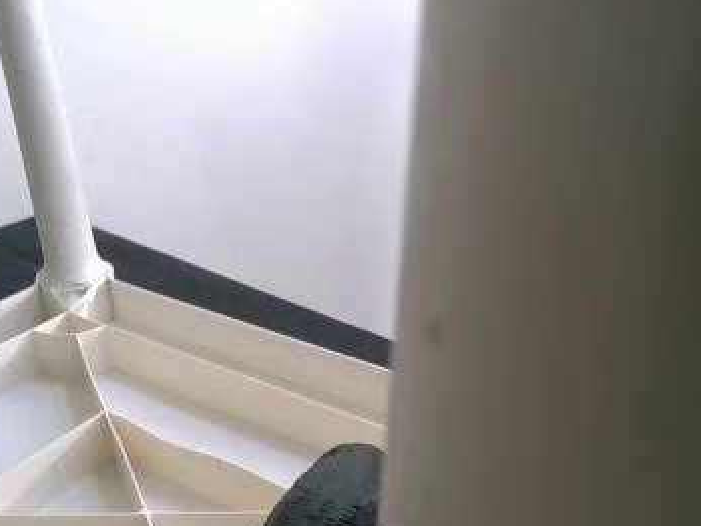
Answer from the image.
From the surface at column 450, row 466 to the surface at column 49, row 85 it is 19.5 in.
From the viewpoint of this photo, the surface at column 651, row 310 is 1.9 in away.
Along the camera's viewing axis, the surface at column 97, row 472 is 15.9 in out.
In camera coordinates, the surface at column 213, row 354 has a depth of 19.4 in.
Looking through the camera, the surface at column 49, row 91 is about 20.0 in away.
